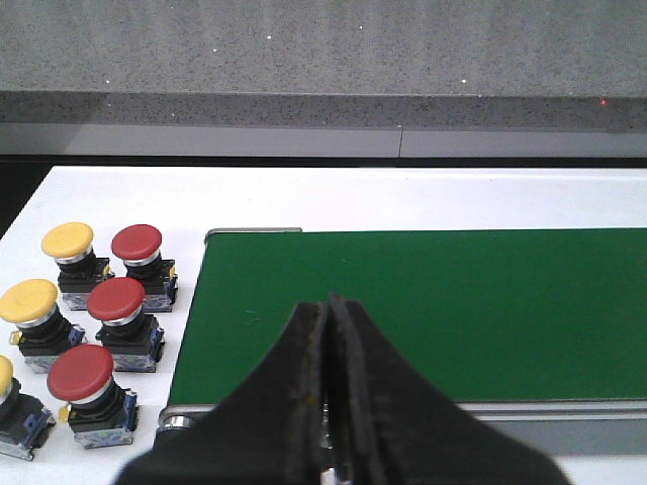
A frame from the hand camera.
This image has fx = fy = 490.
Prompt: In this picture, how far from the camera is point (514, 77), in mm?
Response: Approximately 556 mm.

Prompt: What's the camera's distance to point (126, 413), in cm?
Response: Approximately 33.9 cm.

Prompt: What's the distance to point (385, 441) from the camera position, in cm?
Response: Approximately 6.0 cm.

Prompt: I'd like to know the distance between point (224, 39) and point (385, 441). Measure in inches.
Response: Approximately 25.6 in.

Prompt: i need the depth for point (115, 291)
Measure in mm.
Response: Approximately 351 mm.

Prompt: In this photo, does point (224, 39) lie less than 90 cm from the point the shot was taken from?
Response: Yep.

